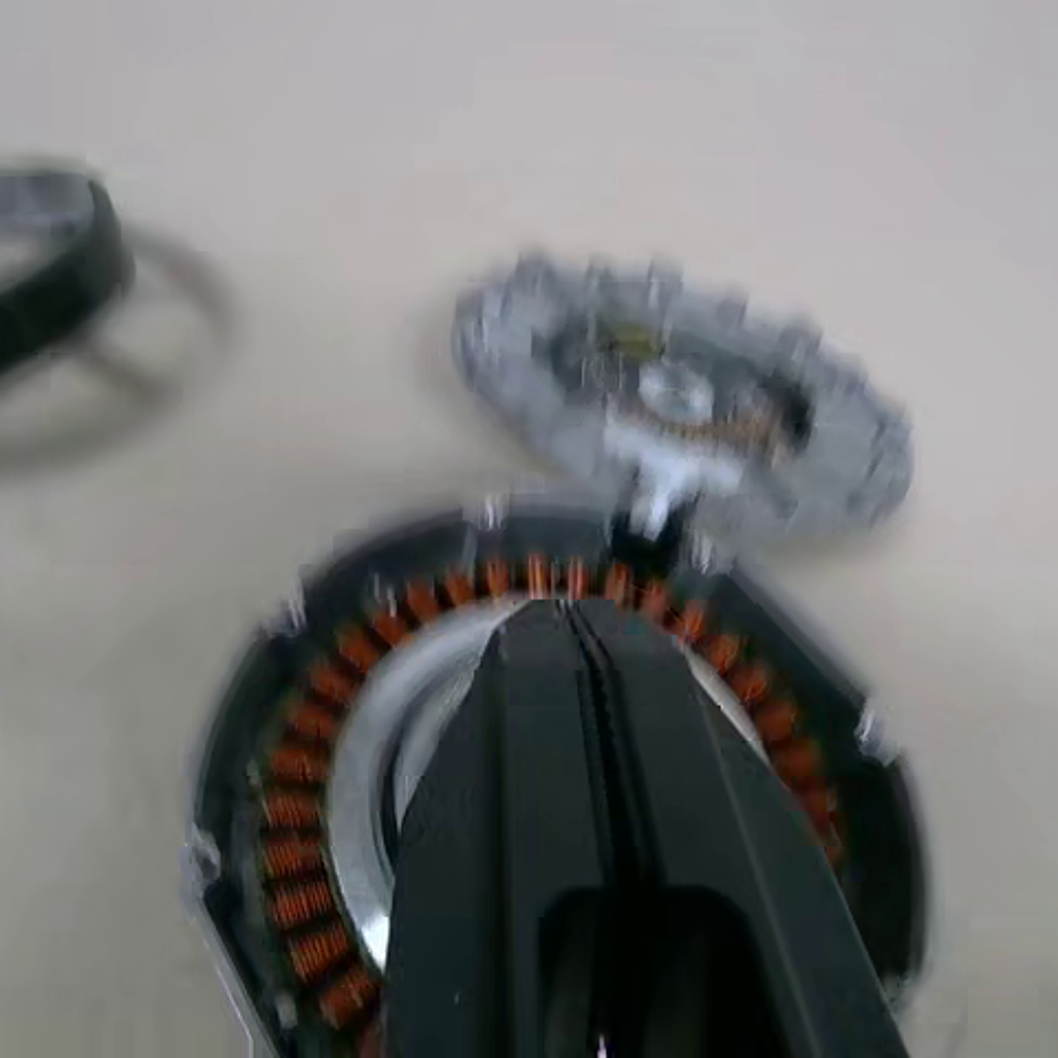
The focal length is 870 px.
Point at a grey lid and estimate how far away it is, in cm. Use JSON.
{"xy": [666, 395], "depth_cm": 17.3}
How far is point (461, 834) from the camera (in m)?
0.063
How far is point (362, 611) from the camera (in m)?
0.134
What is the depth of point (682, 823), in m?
0.061
